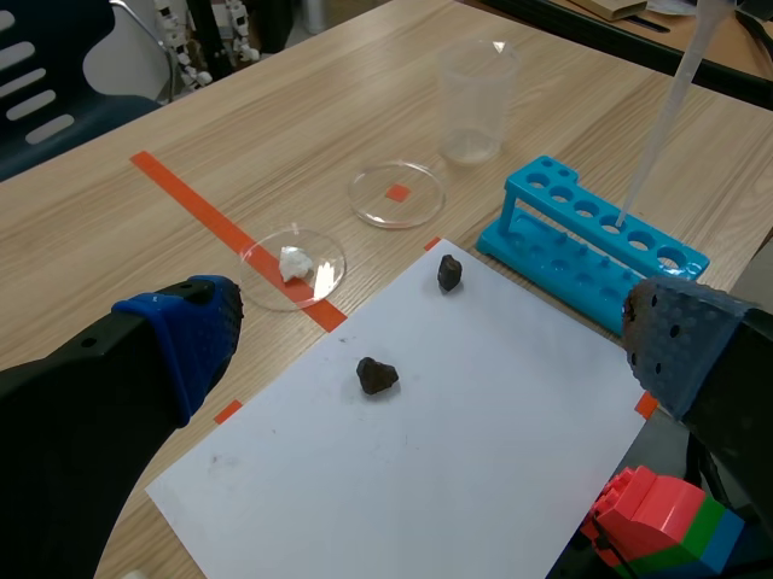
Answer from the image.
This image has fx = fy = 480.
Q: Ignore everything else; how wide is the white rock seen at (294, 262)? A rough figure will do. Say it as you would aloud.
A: Twenty-six millimetres
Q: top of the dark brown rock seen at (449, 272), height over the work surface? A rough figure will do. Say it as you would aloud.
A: Twenty-two millimetres
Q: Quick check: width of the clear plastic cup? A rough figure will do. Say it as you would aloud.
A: Sixty-two millimetres
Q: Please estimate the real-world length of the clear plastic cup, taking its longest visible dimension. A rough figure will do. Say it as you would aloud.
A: One hundred sixteen millimetres
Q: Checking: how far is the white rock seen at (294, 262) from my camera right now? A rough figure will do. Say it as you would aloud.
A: Four hundred millimetres
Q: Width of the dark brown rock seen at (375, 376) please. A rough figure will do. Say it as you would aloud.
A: Twenty-five millimetres
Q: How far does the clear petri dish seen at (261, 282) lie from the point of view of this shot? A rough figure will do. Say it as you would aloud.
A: Three hundred ninety-eight millimetres
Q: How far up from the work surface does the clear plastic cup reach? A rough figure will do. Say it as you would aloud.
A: Ninety-five millimetres
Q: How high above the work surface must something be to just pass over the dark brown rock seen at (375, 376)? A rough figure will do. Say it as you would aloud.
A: Twenty-two millimetres
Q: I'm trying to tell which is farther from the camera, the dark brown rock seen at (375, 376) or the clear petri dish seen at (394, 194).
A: The clear petri dish
